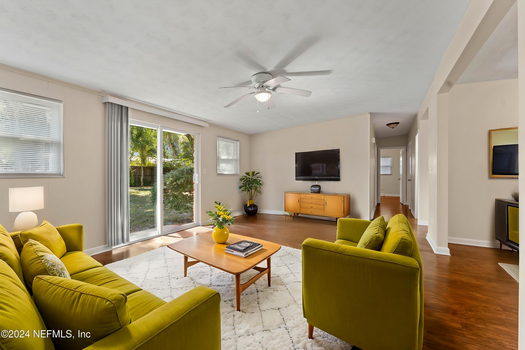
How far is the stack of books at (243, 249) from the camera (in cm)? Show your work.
Edge pixels: (225, 251), (262, 245)
True span ≈ 39.0 cm
Apparent span = √((262 − 225)² + (251 − 245)²) = 37 px
Focal length ≈ 210 px
Depth = focal length × true span / apparent span = 210 × 39.0 / 37 = 221.4 cm
